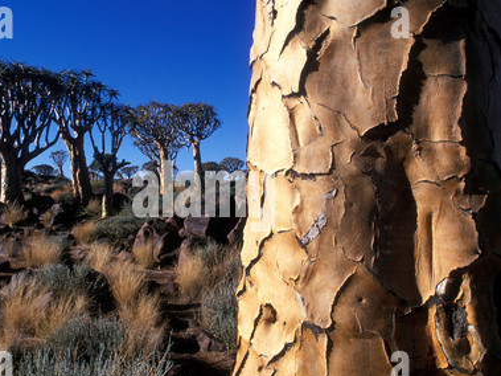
As far as I can tell, the bush at pixel (68, 367) is 7 ft from the camera.
The 3D distance between the green shrub at pixel (221, 313) and the bush at pixel (68, 367) comes to 4 ft.
In camera coordinates, the dry grass tuft at pixel (36, 314) has a depth of 10 ft.
The camera depth at the green shrub at pixel (221, 313) is 10 ft.
Straight-line distance, the spot at pixel (255, 256) to the dry grass tuft at pixel (36, 314): 8 ft.
